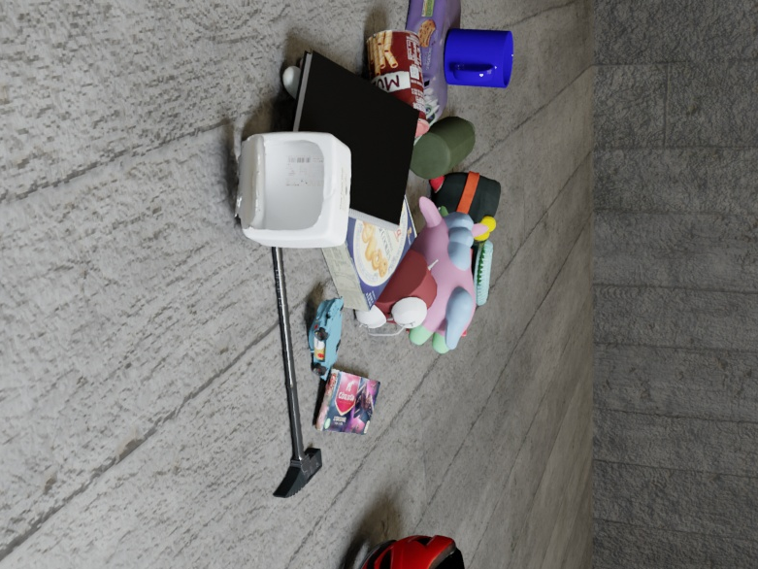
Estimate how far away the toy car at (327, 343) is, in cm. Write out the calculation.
Edges: (331, 298), (321, 379)
True size ≈ 9.4 cm
Apparent size = sqrt((331 - 321)^2 + (379 - 298)^2) = 82 px
Focal length ≈ 890 px
Distance from the camera = focal length * true size / apparent size = 890 * 9.4 / 82 = 102.0 cm
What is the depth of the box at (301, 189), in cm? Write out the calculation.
Edges: (293, 131), (293, 248)
True size ≈ 10.8 cm
Apparent size = 248 - 131 = 117 px
Distance from the camera = focal length * true size / apparent size = 890 * 10.8 / 117 = 82.2 cm
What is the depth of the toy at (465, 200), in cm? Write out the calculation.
Edges: (431, 197), (500, 197)
True size ≈ 11.1 cm
Apparent size = 500 - 431 = 69 px
Distance from the camera = focal length * true size / apparent size = 890 * 11.1 / 69 = 143.2 cm
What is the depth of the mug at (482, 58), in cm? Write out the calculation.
Edges: (444, 58), (513, 58)
True size ≈ 9.8 cm
Apparent size = 513 - 444 = 69 px
Distance from the camera = focal length * true size / apparent size = 890 * 9.8 / 69 = 126.4 cm
